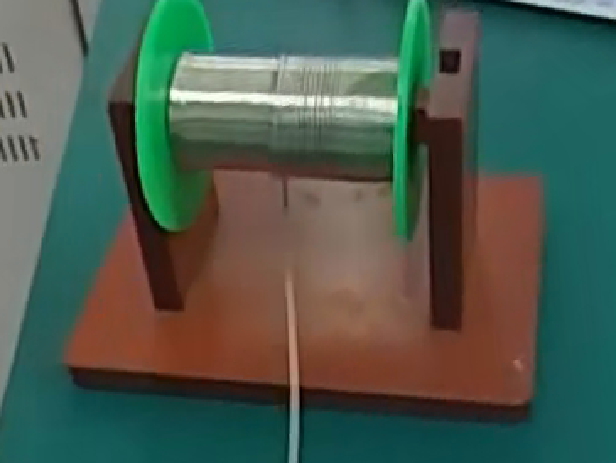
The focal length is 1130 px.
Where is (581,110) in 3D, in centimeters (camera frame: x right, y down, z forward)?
(11.3, -5.0, 45.9)

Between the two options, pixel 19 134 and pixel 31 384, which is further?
pixel 19 134

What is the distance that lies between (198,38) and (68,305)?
0.304 feet

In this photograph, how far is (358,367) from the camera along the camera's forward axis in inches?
13.57

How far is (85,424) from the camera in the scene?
0.343 metres

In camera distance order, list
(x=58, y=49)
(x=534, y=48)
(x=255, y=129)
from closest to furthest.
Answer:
(x=255, y=129) < (x=534, y=48) < (x=58, y=49)

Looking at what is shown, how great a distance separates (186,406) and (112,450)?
0.082ft

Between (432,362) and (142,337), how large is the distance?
89 millimetres

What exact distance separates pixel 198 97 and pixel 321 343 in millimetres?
86

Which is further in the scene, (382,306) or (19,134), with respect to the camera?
(19,134)

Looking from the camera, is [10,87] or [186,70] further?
[10,87]

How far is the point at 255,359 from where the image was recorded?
13.26 inches

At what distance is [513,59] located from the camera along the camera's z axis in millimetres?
471

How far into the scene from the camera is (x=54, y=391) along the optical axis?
0.344 metres

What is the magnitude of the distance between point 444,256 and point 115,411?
0.359 feet

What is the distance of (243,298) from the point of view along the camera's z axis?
0.356m

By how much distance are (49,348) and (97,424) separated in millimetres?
27

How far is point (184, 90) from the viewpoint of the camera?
322 mm

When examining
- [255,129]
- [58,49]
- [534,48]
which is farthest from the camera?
[58,49]

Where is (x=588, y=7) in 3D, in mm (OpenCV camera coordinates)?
(116, -92, 459)

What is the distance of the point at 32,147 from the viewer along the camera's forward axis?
848 mm

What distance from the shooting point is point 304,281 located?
1.179ft

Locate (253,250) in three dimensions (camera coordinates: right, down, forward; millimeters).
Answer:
(-17, 6, 366)
